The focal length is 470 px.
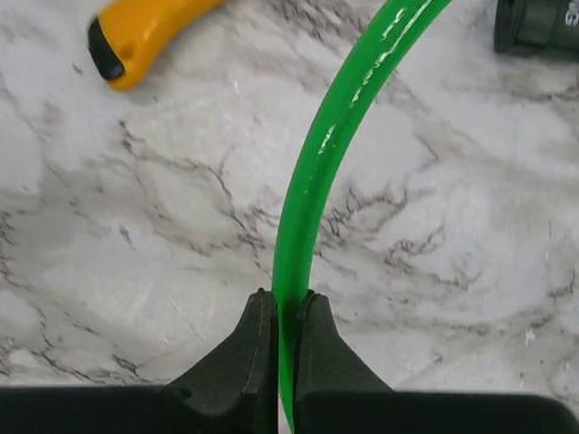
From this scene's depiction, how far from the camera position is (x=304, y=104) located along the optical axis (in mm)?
236

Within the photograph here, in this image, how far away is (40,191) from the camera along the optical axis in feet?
0.784

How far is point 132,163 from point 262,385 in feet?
0.603

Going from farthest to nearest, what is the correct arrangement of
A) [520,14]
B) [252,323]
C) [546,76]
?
1. [546,76]
2. [520,14]
3. [252,323]

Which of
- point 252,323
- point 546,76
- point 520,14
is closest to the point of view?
point 252,323

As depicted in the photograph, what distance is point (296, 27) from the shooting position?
235 millimetres

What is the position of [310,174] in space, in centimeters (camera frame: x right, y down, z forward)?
(0.6, -1.2, 13.1)

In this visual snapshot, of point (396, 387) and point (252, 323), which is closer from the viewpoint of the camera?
point (252, 323)

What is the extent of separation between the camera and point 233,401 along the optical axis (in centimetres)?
6.6

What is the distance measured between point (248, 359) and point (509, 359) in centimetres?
20.3

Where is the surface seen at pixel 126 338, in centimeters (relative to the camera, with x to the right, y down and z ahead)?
(-8.4, 6.3, 24.2)

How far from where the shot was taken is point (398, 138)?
237 millimetres

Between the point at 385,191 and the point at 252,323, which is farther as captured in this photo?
the point at 385,191

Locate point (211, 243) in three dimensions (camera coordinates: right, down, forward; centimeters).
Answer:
(-3.9, 1.4, 23.9)

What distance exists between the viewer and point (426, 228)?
0.238 meters

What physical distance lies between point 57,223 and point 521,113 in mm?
243

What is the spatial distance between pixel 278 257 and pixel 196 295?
0.369ft

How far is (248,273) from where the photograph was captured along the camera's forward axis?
240 millimetres

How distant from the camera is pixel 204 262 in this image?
0.240m

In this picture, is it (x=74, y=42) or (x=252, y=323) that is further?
(x=74, y=42)

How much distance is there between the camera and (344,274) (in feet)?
0.786

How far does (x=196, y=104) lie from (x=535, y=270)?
7.71 inches

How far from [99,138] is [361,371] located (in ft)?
0.655
